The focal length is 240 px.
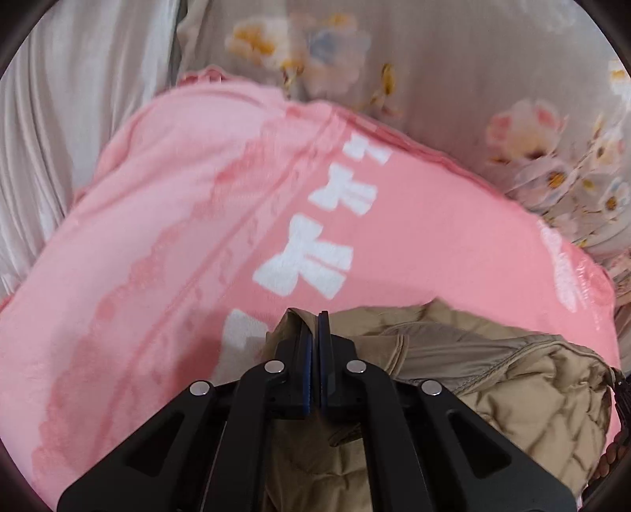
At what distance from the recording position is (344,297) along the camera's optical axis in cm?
23.9

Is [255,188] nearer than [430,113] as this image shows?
Yes

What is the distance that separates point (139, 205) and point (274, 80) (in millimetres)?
376

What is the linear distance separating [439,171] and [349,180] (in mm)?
234

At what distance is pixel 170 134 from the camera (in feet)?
0.899

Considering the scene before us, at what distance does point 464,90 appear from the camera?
0.304 metres

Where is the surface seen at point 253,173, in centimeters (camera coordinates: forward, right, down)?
(31.6, -8.5, -11.4)

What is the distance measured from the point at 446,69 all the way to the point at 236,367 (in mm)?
526

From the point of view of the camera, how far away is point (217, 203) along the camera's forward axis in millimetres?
288

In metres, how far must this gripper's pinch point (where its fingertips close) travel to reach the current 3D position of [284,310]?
0.088

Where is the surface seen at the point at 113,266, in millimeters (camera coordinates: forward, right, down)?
(194, -217, 11)

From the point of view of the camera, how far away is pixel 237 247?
9.87 inches

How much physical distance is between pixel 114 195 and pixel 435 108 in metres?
0.565

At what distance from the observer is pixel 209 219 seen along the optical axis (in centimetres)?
27.0

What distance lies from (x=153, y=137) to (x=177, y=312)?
0.268 m

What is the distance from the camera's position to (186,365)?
0.521 ft

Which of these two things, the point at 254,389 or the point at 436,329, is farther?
the point at 436,329

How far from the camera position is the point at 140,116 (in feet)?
0.969

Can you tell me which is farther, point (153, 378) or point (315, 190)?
point (315, 190)

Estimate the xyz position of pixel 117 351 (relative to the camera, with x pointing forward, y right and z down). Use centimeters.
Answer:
(14.4, -16.9, 8.2)

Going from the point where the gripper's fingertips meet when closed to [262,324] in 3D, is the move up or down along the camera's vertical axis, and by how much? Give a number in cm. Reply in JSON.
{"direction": "down", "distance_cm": 2.4}

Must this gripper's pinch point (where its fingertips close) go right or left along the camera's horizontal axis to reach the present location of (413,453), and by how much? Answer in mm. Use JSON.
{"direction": "right", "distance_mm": 23}

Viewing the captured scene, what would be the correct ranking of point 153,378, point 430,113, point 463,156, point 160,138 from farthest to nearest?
1. point 463,156
2. point 430,113
3. point 160,138
4. point 153,378

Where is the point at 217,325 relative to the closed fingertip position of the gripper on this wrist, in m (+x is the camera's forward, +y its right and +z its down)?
(0.058, -0.082, 0.024)

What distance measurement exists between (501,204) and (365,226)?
0.390 m

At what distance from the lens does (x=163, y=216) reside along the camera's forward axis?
0.829 ft

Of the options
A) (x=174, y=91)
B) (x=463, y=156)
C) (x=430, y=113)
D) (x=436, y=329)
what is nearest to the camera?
(x=436, y=329)
